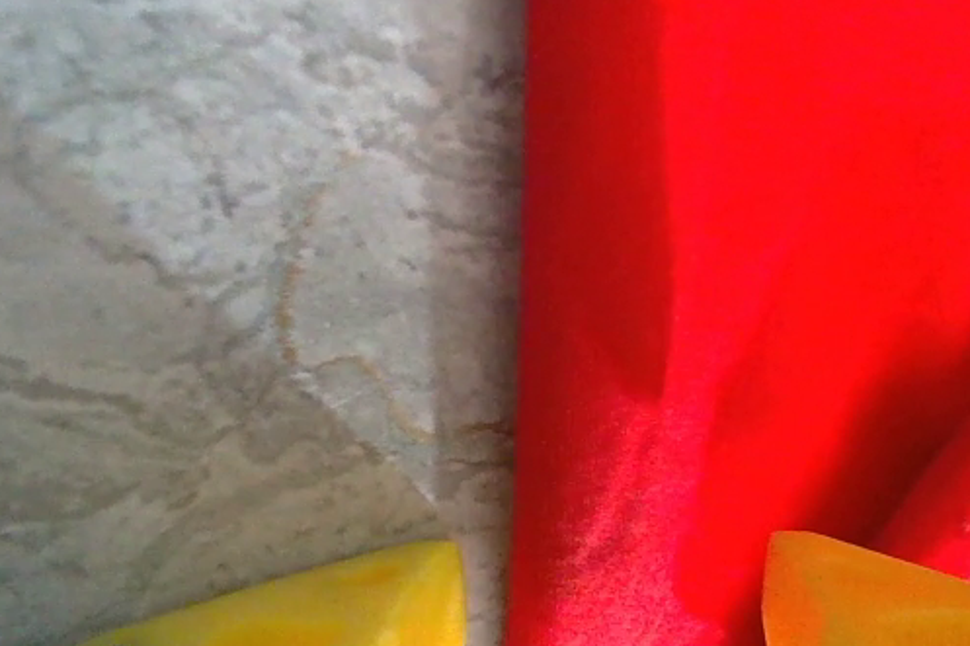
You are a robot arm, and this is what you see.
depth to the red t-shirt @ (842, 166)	103 mm
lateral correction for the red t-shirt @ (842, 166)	right: 31 mm
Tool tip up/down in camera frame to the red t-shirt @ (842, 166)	up
